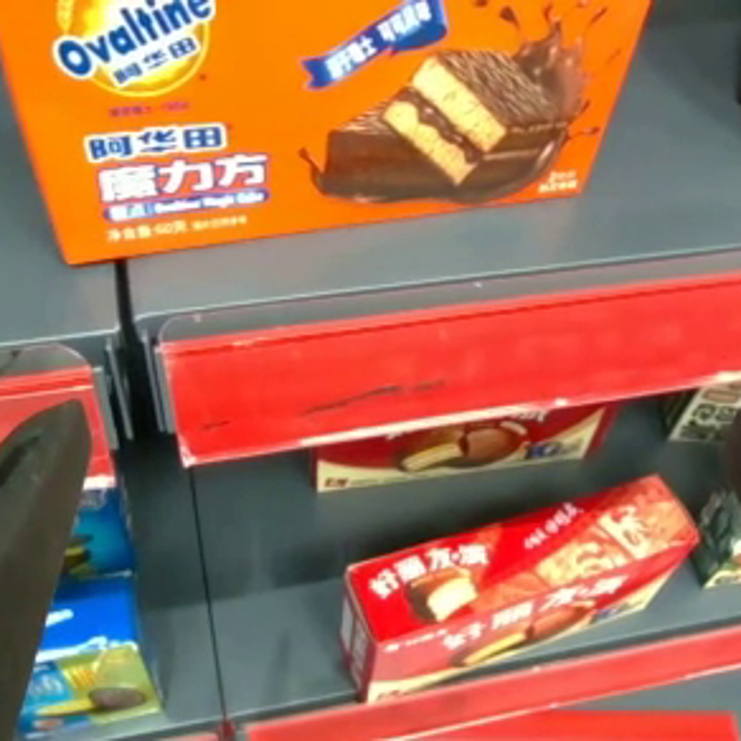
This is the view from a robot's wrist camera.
**Question:** To put the orange box at x=237, y=118 dead centre, is aiming the camera a bit more to the left the correct fix?
**Answer:** yes

**Question:** Suppose the picture is rotated 270 degrees counterclockwise. Is the orange box at x=237, y=118 then in the top or bottom half?
**Answer:** top

